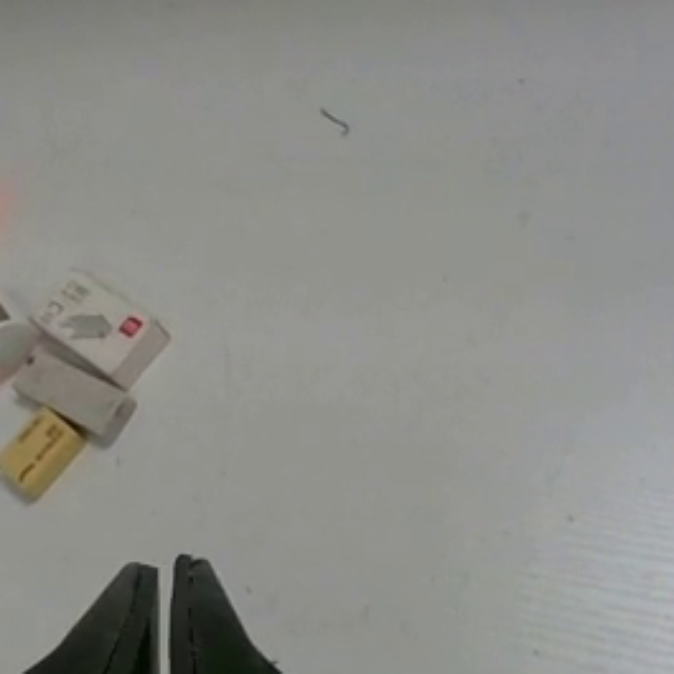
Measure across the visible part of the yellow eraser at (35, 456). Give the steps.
Physical span ≈ 3.2 cm
Endpoints: (14, 482), (65, 423)
Apparent span = √((65 − 14)² + (482 − 423)²) = 78 px
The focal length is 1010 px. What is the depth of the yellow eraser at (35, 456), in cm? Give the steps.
Depth = focal length × physical span ÷ apparent span = 1010 × 3.2 ÷ 78 = 41.4 cm
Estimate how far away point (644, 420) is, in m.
0.341
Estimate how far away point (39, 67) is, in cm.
51.6
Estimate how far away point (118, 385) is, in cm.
41.6
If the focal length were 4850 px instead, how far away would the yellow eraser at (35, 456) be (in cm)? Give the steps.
Depth = focal length × physical span ÷ apparent span = 4850 × 3.2 ÷ 78 = 199.0 cm
